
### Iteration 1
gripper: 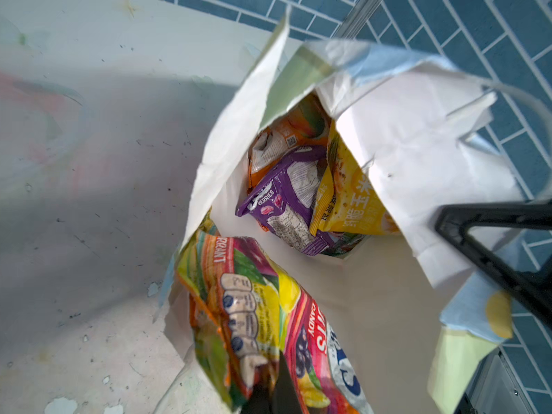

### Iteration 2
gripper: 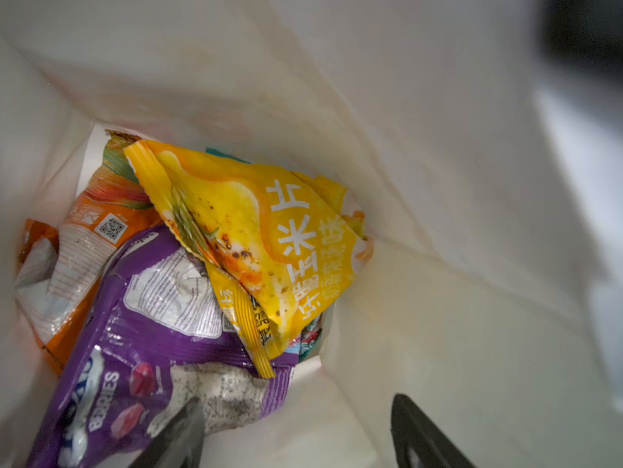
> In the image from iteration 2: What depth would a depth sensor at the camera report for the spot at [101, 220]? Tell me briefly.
13.1 centimetres, roughly.
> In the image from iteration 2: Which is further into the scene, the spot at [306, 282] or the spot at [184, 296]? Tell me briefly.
The spot at [306, 282] is further.
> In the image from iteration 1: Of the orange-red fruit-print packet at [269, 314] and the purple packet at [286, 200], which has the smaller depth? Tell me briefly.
The orange-red fruit-print packet is the nearer one.
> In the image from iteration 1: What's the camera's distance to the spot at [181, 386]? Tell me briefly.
20.0 centimetres, roughly.
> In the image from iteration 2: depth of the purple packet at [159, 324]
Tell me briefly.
The depth is 12.0 centimetres.
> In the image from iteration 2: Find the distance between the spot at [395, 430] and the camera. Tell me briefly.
Looks like 8.7 centimetres.
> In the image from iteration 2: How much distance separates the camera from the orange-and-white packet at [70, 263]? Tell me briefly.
12.0 centimetres or so.
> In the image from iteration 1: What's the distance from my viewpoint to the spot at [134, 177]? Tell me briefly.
25.0 centimetres, roughly.
